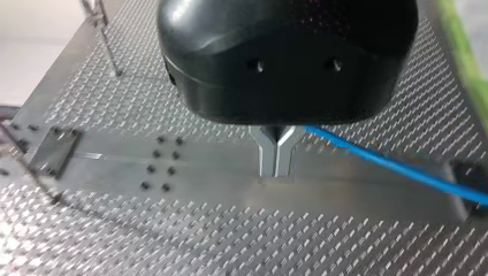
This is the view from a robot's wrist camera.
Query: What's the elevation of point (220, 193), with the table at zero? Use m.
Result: 0.000
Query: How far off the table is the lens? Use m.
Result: 0.426
